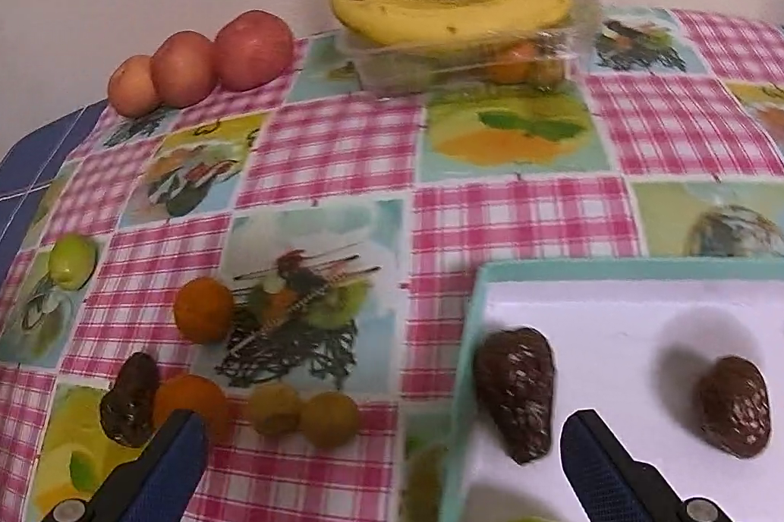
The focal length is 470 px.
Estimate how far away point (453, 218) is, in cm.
25.5
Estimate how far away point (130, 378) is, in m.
0.23
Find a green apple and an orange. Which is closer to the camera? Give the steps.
Green apple: at (73, 256), depth ≈ 29.9 cm
Orange: at (203, 303), depth ≈ 23.8 cm
Comparison: 23.8 < 29.9
Closer: orange
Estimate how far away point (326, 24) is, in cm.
43.7
